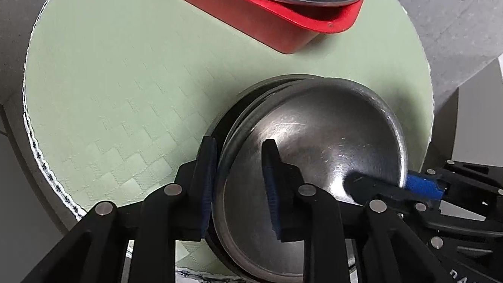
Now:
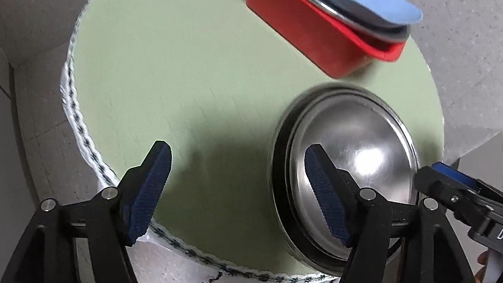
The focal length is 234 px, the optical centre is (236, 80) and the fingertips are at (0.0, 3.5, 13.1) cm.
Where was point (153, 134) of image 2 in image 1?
[106, 163]
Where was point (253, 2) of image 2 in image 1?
out of view
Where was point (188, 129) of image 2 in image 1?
[137, 152]
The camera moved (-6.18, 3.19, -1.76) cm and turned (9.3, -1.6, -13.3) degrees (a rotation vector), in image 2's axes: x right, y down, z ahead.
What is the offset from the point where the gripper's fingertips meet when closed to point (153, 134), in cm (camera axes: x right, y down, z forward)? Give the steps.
Same point in image 1: (106, 163)
Lens distortion: too large to triangulate
Depth by eye ≈ 18.8 cm
Right of the camera ≈ -7.0 cm
Down from the camera ≈ 4.6 cm
Offset = (right, down, depth) − fingertips = (-7.0, 4.6, 18.8) − (0.0, 3.5, 13.1) = (-7.0, 1.1, 5.7) cm
If I closed now, would that point be between the fingertips? no
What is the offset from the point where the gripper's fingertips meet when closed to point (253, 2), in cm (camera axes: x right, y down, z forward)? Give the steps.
Same point in image 1: out of view, so can't triangulate
Depth by eye ≈ 29.0 cm
Right of the camera ≈ 2.3 cm
Down from the camera ≈ -10.1 cm
Offset = (right, down, depth) − fingertips = (2.3, -10.1, 29.0) − (0.0, 3.5, 13.1) = (2.3, -13.6, 15.9) cm
If I closed now, would that point be between the fingertips? no
